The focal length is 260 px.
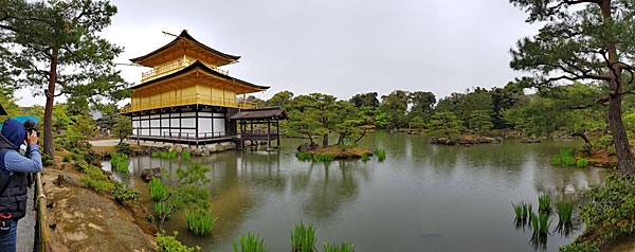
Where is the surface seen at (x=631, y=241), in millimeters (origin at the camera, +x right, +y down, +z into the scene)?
(4205, 1553, 3496)

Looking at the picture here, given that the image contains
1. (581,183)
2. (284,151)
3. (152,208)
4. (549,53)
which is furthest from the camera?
(284,151)

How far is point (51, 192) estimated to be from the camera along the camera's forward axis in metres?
4.86

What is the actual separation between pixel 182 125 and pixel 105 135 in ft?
65.0

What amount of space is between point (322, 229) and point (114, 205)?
4.33 m

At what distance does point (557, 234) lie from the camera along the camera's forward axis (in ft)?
17.2

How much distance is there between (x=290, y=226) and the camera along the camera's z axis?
19.2 feet

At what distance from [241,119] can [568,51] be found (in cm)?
1706

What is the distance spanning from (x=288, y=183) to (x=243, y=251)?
18.6 ft

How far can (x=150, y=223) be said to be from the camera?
5.32 meters

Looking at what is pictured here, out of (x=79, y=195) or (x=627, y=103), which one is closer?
(x=79, y=195)

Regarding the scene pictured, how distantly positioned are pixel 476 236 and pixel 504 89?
36.9 m

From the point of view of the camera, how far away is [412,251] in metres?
4.82

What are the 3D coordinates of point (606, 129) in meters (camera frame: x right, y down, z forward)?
(14.58, 0.19, 13.14)

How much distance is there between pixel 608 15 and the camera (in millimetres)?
5316

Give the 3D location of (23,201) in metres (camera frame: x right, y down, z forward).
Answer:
(-2.64, 0.68, 2.34)

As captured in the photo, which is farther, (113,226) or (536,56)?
(536,56)

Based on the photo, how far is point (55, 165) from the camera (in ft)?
24.9

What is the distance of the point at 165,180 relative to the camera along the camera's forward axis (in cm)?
921

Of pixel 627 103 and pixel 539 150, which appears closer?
pixel 627 103

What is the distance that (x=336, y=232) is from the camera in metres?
5.57

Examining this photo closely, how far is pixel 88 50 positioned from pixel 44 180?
366 centimetres

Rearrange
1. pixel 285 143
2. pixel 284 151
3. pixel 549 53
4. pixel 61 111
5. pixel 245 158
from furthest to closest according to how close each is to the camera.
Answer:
pixel 285 143
pixel 284 151
pixel 245 158
pixel 61 111
pixel 549 53
